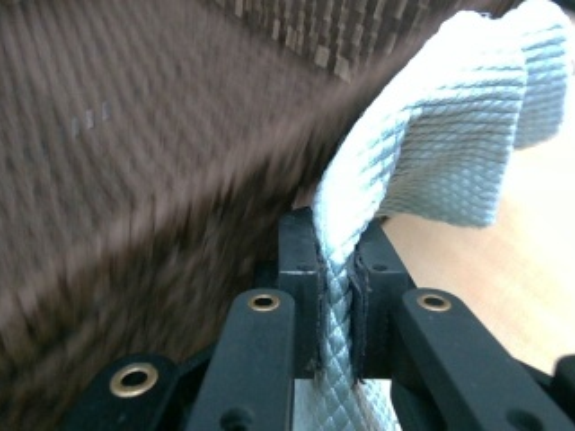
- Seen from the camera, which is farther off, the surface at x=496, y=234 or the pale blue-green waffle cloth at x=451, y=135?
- The surface at x=496, y=234
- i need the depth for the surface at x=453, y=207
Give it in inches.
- 5.5 in
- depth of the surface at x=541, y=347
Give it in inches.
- 7.3 in
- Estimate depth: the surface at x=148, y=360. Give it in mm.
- 61 mm
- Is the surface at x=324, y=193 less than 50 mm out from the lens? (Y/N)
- N
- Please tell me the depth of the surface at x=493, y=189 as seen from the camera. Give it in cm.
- 12.6 cm
